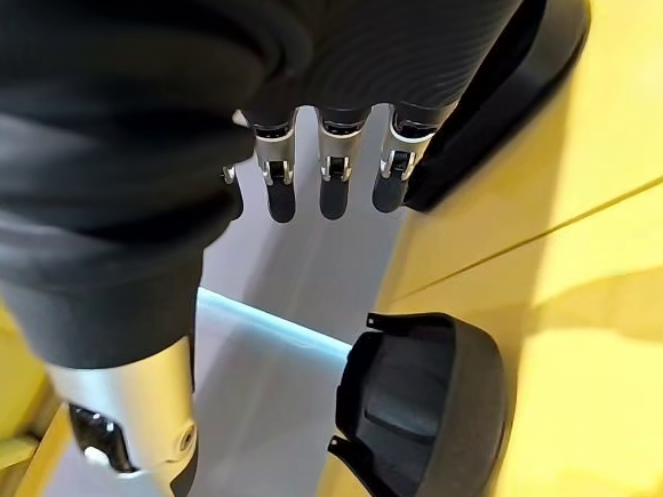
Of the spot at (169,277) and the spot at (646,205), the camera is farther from the spot at (646,205).
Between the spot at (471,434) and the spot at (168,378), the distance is 6.2 inches.
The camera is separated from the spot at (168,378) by 3.2 inches.
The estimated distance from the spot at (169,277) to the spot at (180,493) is 3.0 inches.
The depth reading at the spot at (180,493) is 3.9 inches.
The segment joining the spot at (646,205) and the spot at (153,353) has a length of 8.1 inches.
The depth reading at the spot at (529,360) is 7.7 inches.
